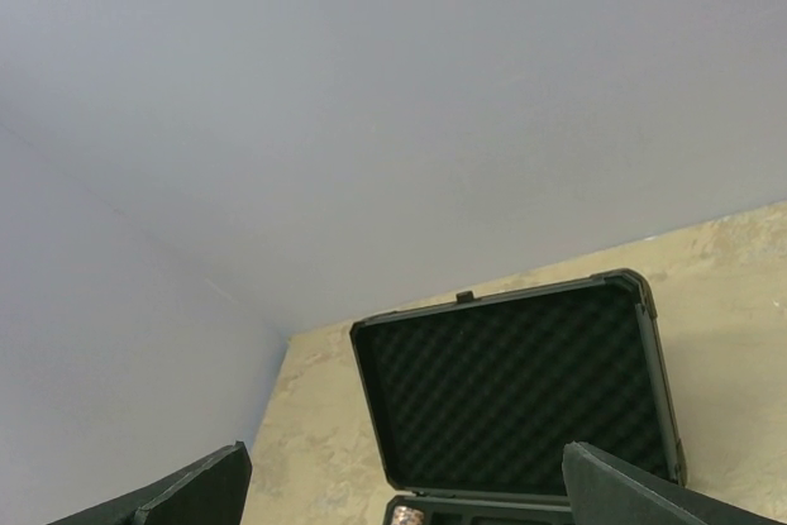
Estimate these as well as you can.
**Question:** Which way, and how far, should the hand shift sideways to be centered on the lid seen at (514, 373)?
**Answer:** 107 mm right to line up with the lid seen at (514, 373).

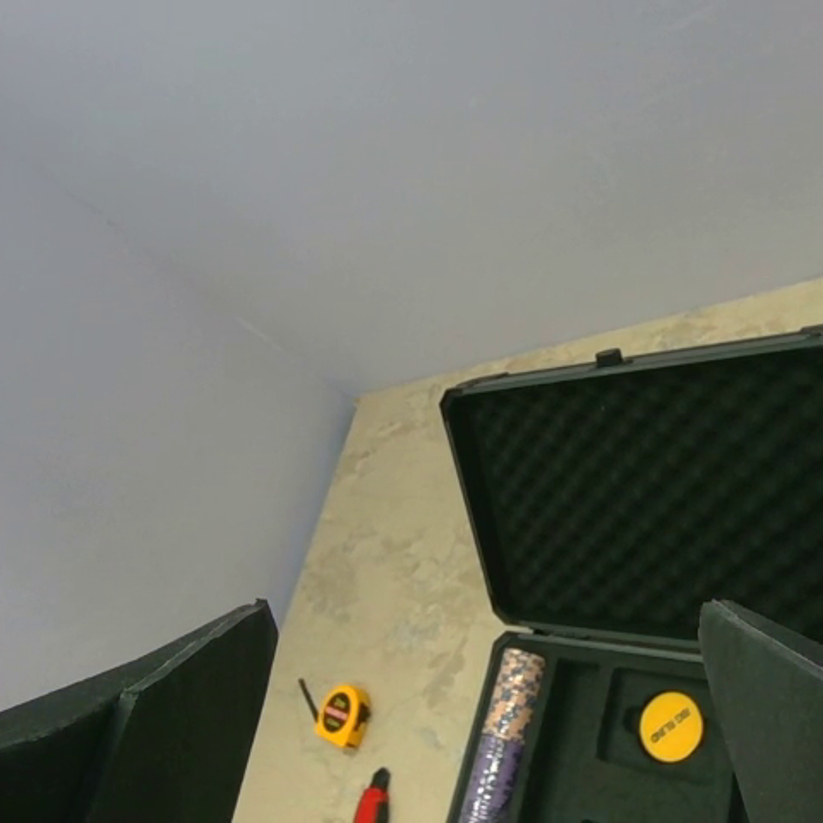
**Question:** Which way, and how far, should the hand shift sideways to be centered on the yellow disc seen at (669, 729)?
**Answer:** 127 mm right to line up with the yellow disc seen at (669, 729).

